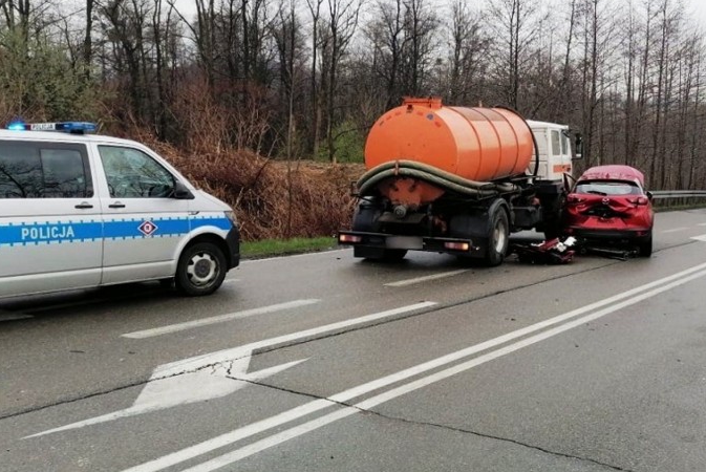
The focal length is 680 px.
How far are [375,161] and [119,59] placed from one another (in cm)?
3828

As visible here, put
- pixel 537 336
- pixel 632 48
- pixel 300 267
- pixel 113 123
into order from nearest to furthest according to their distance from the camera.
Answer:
pixel 537 336, pixel 300 267, pixel 113 123, pixel 632 48

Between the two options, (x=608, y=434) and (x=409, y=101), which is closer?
(x=608, y=434)

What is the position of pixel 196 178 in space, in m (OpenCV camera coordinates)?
(-3.84, -1.41, 16.63)

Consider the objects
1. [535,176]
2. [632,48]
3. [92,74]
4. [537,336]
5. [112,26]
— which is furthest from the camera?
[112,26]

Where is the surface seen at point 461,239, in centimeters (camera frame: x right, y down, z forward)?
(182, 6, 1142)

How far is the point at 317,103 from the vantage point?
45760mm

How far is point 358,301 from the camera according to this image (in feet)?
28.3

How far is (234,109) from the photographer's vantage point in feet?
66.3

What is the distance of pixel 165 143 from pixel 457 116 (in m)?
8.67

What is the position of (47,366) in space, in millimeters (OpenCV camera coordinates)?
(-2517, 1076, 5634)

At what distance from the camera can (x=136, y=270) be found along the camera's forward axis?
25.6ft

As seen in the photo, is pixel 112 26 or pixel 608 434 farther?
pixel 112 26

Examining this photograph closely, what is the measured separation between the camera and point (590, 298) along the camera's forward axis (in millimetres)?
9117

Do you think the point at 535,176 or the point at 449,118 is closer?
the point at 449,118

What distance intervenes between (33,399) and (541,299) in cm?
634

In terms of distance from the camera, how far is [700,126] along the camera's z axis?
45472 mm

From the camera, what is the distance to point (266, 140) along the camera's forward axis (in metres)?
20.1

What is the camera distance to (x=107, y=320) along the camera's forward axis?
7.29 metres

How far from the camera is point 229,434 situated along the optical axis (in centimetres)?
427

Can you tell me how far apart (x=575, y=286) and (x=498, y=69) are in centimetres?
2364

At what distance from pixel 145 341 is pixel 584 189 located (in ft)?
34.9

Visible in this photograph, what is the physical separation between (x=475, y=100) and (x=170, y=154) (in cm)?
2079
